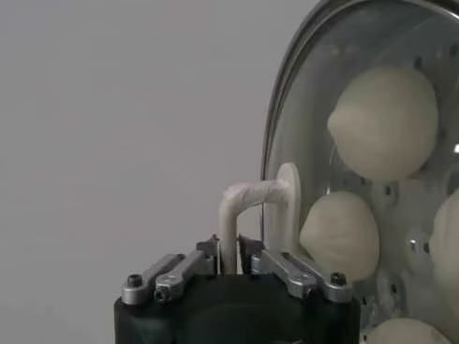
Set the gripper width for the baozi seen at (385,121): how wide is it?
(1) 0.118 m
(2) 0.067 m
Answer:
2
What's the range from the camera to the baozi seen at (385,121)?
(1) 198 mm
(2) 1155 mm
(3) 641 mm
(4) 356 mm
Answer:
1
